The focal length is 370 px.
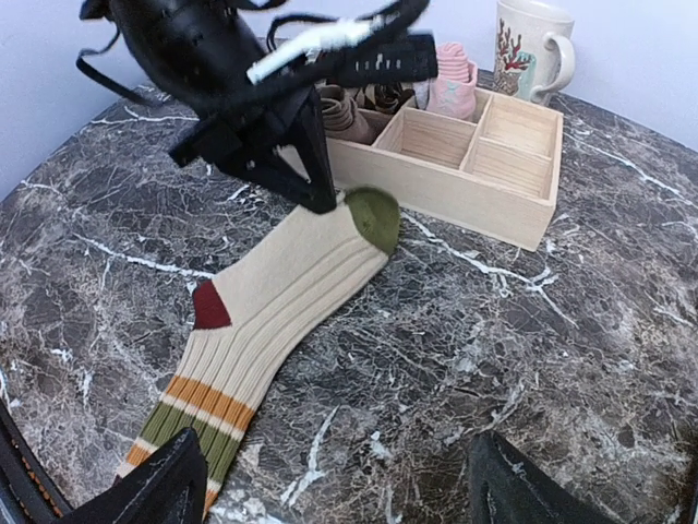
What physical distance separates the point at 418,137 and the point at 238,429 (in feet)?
0.990

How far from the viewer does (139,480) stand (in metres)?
0.063

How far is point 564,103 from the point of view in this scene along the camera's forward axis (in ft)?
1.418

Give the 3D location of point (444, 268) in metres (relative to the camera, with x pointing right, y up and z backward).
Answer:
(0.083, -0.004, -0.285)

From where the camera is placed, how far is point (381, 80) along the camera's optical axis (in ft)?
0.561

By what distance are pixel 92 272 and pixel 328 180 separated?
0.259 meters

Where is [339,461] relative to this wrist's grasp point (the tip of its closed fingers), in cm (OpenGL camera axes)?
(0.0, -6.8, -11.3)

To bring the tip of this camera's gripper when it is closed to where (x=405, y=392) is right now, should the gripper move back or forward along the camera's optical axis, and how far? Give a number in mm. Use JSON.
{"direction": "forward", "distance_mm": 136}

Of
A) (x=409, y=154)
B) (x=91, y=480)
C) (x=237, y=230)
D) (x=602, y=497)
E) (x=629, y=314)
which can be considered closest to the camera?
(x=602, y=497)

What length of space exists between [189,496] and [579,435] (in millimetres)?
235

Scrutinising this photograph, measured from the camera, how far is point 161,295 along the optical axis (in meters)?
0.293

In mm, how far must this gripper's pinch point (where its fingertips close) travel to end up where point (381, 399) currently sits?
142

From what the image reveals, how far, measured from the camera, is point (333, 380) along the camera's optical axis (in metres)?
0.239

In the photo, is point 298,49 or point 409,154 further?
point 409,154

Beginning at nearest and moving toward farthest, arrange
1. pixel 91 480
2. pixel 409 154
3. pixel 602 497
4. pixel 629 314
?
pixel 602 497 → pixel 91 480 → pixel 629 314 → pixel 409 154

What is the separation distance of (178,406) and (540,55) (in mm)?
474

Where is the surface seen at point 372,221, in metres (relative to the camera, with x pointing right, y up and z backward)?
(0.024, 0.030, -0.265)

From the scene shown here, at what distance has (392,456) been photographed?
0.673 feet

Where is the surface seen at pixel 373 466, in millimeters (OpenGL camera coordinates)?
(21, -123, -202)

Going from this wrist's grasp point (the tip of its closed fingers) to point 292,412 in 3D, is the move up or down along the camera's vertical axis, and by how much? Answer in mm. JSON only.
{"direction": "down", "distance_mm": 44}

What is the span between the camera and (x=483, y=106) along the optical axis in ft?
1.166

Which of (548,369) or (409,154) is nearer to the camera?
(548,369)

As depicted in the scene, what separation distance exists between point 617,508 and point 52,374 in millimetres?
443

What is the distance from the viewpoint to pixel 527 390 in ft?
0.719

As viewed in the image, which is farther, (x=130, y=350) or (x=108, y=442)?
(x=130, y=350)

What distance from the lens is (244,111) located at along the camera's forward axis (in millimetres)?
167

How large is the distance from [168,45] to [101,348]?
23.9 cm
